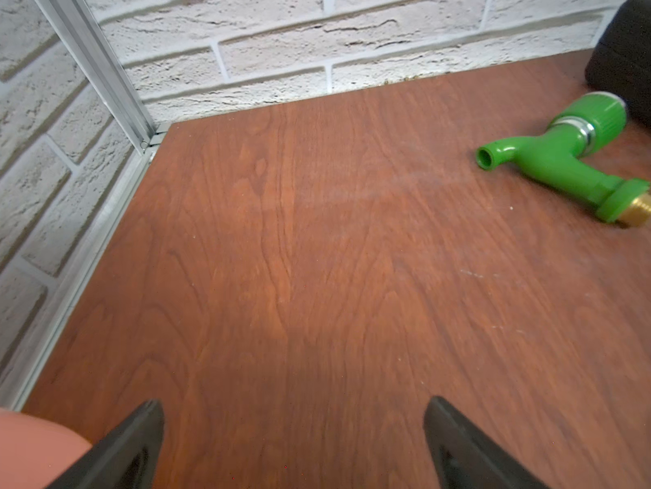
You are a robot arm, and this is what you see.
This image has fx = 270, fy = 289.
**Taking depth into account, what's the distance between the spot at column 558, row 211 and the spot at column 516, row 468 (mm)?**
Around 206mm, point to point.

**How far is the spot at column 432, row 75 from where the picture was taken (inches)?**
Roughly 15.2in.

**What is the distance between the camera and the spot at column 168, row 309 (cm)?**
Maybe 19.9cm.

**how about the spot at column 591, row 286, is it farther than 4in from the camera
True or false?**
true

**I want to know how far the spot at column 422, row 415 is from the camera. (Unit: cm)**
I'd say 15.0cm.

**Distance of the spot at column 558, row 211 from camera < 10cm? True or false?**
false

